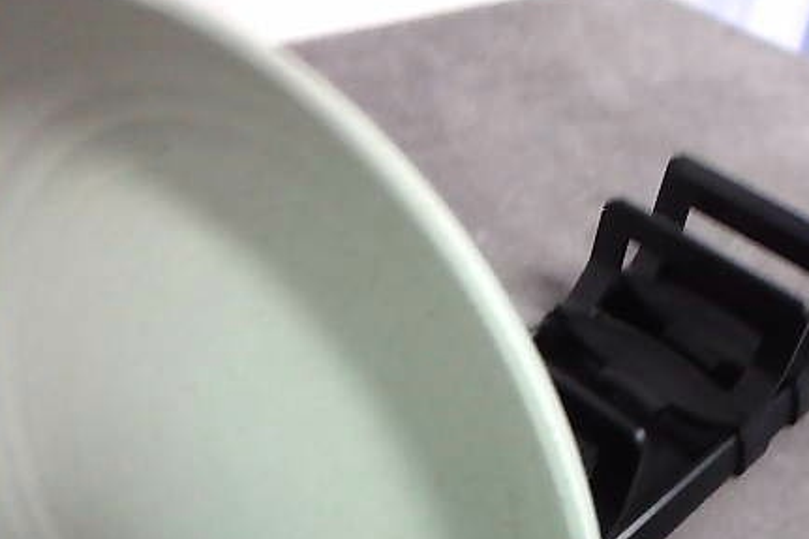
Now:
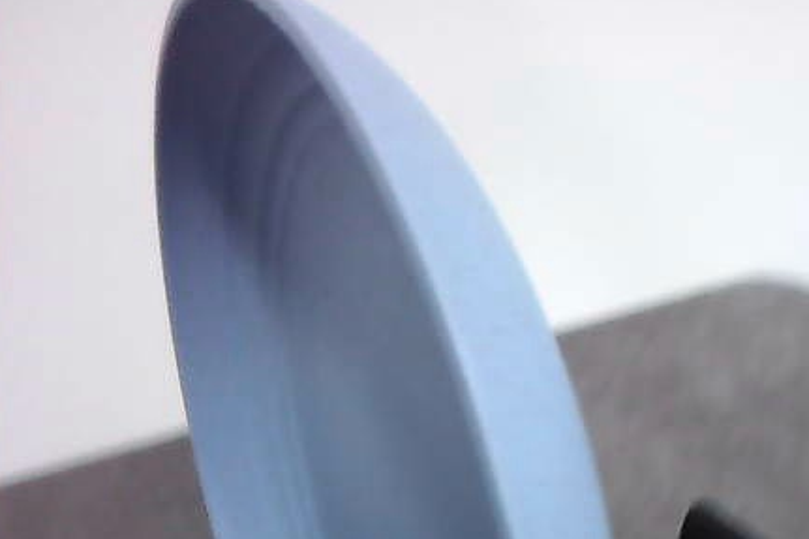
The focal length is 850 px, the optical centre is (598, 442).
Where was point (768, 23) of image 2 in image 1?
out of view
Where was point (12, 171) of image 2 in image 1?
out of view
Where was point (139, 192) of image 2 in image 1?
out of view
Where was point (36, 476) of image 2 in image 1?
out of view
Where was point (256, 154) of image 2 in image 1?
out of view
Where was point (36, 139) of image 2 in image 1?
out of view
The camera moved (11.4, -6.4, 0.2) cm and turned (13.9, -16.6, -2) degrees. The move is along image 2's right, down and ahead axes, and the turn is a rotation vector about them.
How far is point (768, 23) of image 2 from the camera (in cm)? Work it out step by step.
In image 1: out of view, so can't triangulate
Depth by eye ~ 74.8 cm
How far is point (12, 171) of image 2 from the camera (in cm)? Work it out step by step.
In image 1: out of view, so can't triangulate
Depth by eye ~ 46.0 cm
